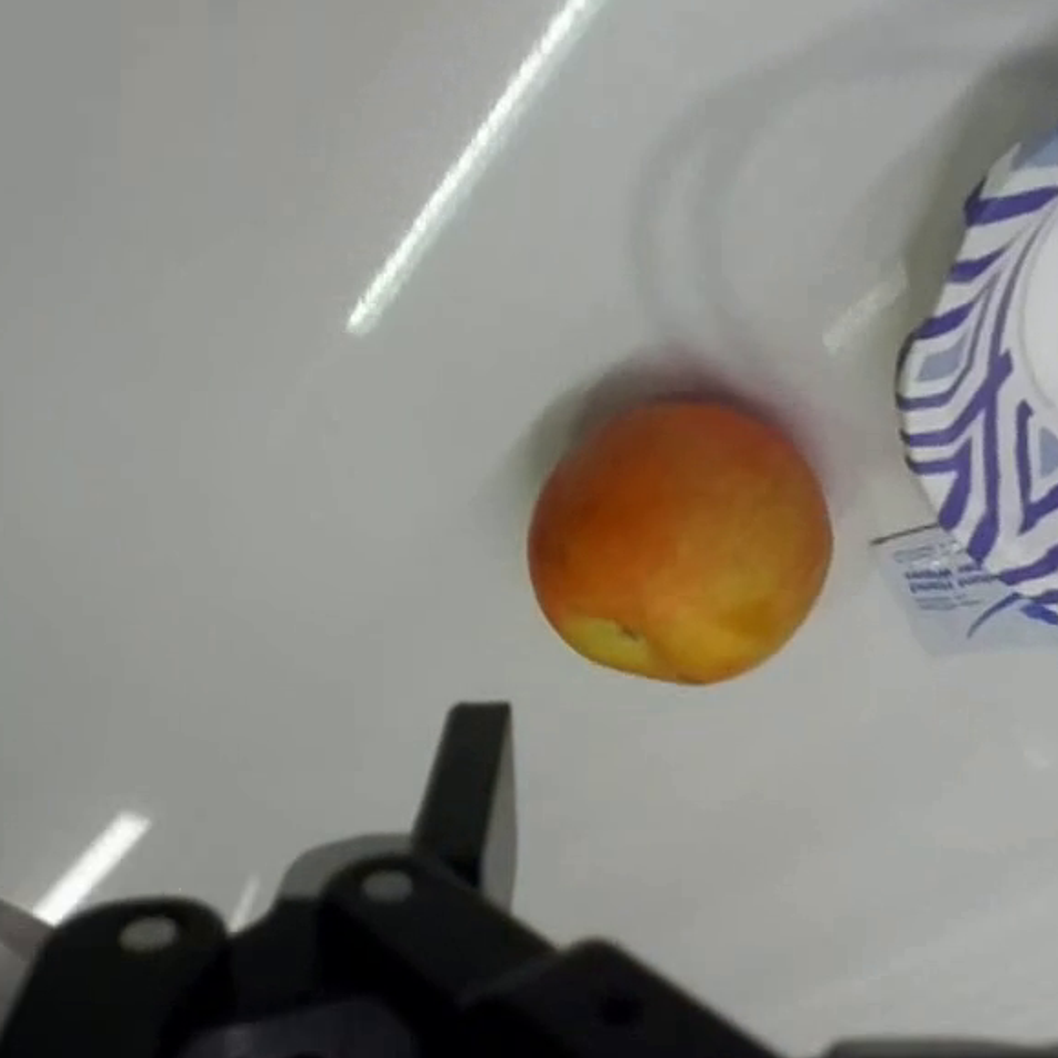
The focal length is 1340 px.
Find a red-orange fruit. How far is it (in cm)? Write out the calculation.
Location: (684, 539)
Edges: (535, 508), (828, 566)
Size in the image = √((828 - 535)² + (566 - 508)²) = 299 px
Actual size ≈ 7.9 cm
Depth = focal length · actual size / size in the image = 1340 · 7.9 / 299 = 35.4 cm
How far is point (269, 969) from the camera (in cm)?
11.2
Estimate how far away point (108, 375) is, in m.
0.396
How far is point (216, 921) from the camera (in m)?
0.110
